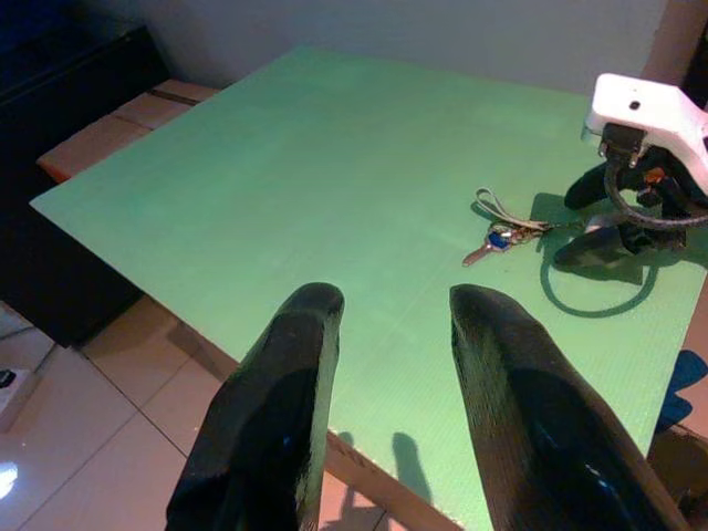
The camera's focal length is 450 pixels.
Is it point (211, 418) or point (114, 121) that's closer to the camera?
point (211, 418)
What's the depth of point (248, 134) in this frame (mm)?
516 mm
Which one is more distant from the lens: point (94, 58) or point (360, 363)?
point (94, 58)
Is point (637, 434) less than 500 mm out from the lens? Reply YES or NO.
YES
Let me know whether point (509, 211) is farther from the camera than 240 mm. Reply YES or NO.
YES
In the actual world, point (94, 58) is how far from point (211, 418) (mm)?
987 mm
